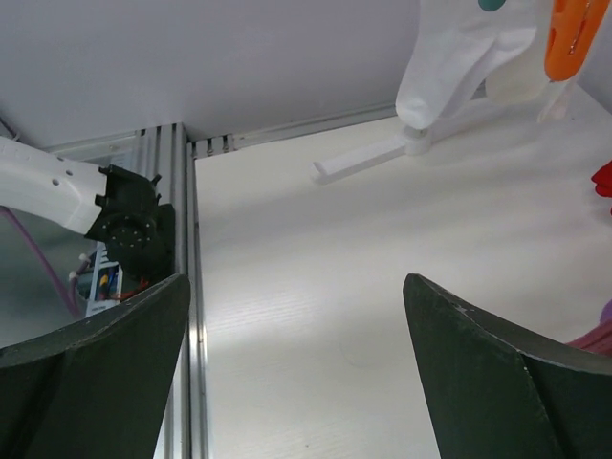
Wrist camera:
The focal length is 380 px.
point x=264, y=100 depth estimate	0.70 metres
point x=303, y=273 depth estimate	0.50 metres
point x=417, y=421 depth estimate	0.39 metres
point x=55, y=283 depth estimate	0.52 metres
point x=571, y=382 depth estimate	0.06 metres
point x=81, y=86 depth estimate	0.62 metres
